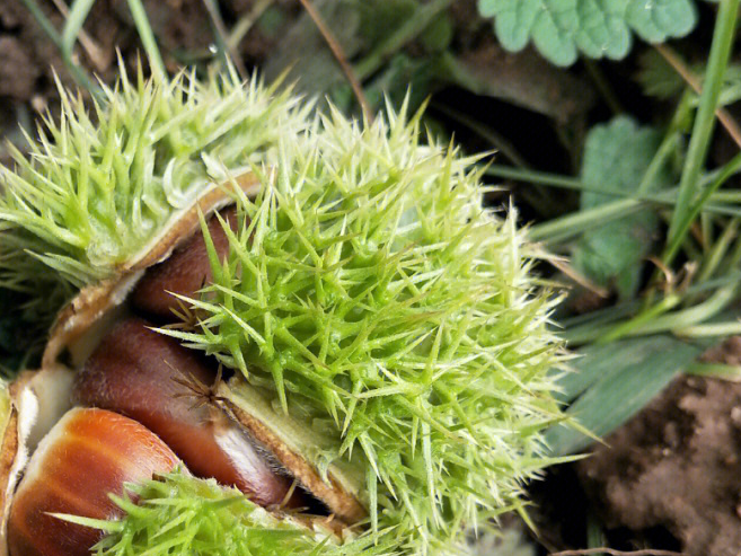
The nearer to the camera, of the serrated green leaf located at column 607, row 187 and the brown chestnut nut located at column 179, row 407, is the brown chestnut nut.
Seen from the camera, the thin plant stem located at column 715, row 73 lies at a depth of 187 mm.
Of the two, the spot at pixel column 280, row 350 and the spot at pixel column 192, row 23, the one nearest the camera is the spot at pixel column 280, row 350.
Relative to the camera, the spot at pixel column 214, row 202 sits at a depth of 166 mm.
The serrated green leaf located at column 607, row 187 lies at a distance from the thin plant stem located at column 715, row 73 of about 25 mm.
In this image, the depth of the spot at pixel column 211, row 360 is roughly 164 mm.
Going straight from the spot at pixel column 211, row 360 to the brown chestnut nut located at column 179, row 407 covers 7 mm.
